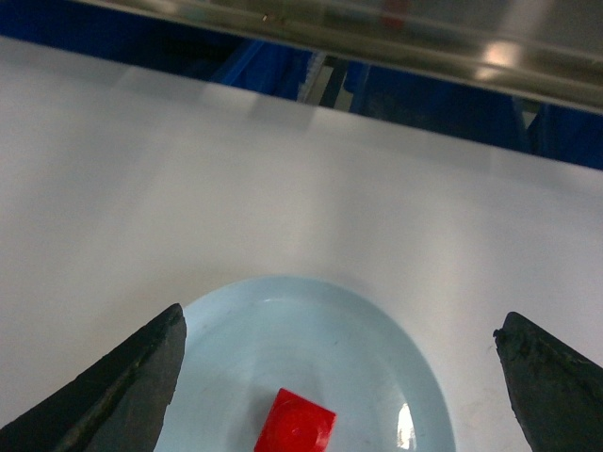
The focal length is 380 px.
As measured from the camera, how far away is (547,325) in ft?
0.860

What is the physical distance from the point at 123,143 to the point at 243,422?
0.243 m

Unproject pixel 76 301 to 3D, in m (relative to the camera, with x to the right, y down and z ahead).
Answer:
(-0.153, 0.046, 0.247)

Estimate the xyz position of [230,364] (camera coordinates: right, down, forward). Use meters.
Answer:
(-0.047, 0.080, 0.227)

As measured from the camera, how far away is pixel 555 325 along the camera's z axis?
263mm

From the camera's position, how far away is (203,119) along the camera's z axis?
0.337m

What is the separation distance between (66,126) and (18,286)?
0.148 metres

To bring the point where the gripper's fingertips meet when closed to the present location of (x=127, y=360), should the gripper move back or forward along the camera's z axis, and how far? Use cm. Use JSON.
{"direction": "back", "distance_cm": 2.5}

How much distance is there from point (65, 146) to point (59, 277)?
0.399 feet

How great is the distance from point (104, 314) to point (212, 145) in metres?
0.159

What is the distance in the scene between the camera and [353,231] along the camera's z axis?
289 millimetres

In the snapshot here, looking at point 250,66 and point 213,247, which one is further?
point 250,66

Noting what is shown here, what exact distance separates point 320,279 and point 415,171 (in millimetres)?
143

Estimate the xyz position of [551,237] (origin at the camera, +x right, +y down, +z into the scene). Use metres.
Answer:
(0.197, 0.004, 0.302)

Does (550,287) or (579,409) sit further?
(550,287)

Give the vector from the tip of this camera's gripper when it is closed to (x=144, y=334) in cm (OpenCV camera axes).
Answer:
(-4.6, 0.0, -1.7)

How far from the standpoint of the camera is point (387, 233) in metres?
0.291

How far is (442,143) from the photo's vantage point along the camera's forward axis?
0.345 metres

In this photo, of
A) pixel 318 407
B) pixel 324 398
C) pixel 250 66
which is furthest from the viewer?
pixel 250 66

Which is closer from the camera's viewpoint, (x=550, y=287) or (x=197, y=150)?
(x=550, y=287)

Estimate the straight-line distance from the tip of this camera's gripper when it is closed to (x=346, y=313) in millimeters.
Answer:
148

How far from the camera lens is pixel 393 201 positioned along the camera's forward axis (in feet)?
1.007

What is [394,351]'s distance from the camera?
0.233 meters

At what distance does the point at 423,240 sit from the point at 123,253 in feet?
0.727

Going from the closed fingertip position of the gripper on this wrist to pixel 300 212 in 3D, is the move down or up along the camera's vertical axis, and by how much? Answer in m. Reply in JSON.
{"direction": "up", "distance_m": 0.039}

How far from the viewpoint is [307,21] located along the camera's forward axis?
0.253 metres

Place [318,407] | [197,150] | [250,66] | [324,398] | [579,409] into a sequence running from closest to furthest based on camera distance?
1. [579,409]
2. [318,407]
3. [324,398]
4. [197,150]
5. [250,66]
